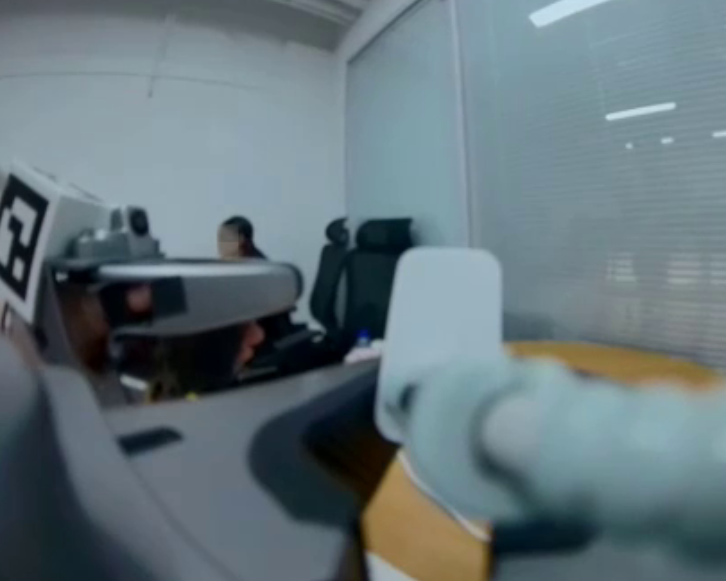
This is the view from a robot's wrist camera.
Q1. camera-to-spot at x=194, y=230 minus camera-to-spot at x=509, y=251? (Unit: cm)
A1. Measured from the camera, the spot at x=194, y=230 sits behind the spot at x=509, y=251 by 79.8 centimetres.

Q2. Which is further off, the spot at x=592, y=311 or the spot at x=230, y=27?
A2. Of the spot at x=592, y=311 and the spot at x=230, y=27, the one farther from the camera is the spot at x=230, y=27.

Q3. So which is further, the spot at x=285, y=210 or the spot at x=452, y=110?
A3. Ranking the spot at x=285, y=210 and the spot at x=452, y=110 by depth, the farther comes out as the spot at x=285, y=210.

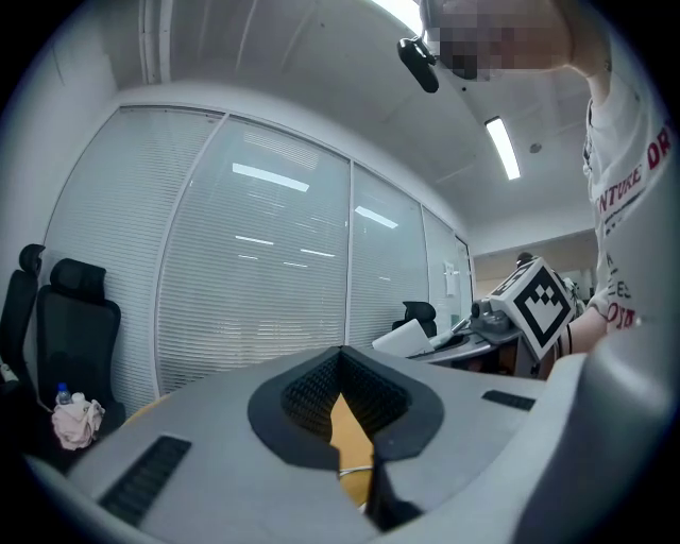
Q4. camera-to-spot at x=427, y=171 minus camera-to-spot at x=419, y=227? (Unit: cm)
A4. Measured from the camera, the spot at x=427, y=171 sits behind the spot at x=419, y=227 by 47.1 centimetres.

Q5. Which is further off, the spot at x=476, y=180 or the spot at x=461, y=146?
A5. Of the spot at x=476, y=180 and the spot at x=461, y=146, the one farther from the camera is the spot at x=476, y=180.

